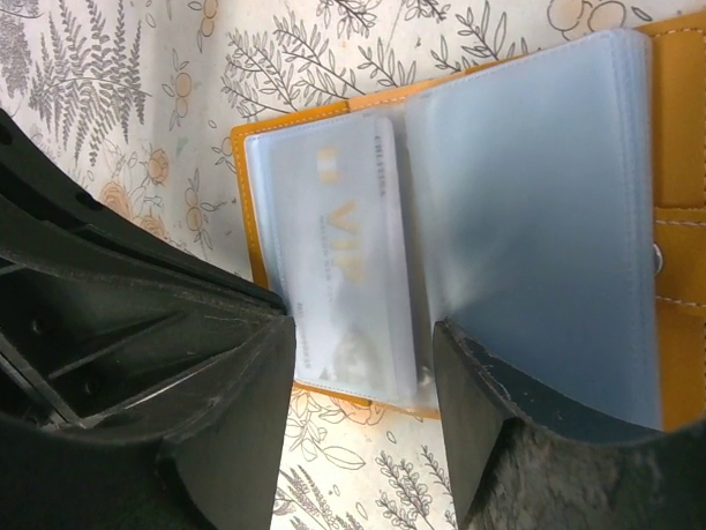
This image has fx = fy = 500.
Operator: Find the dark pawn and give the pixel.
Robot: I can't answer that: there isn't a dark pawn in the photo.
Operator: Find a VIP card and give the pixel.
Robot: <345, 240>
